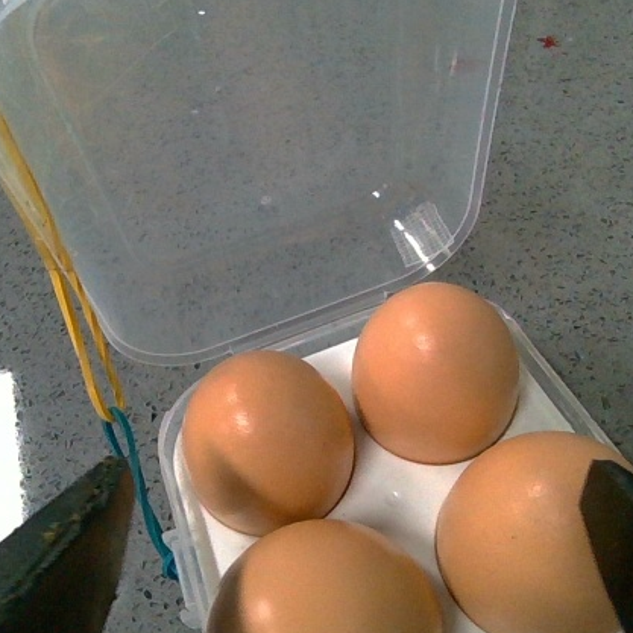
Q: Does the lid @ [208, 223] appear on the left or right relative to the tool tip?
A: Left.
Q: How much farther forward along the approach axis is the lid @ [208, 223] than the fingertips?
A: ~15.6 cm.
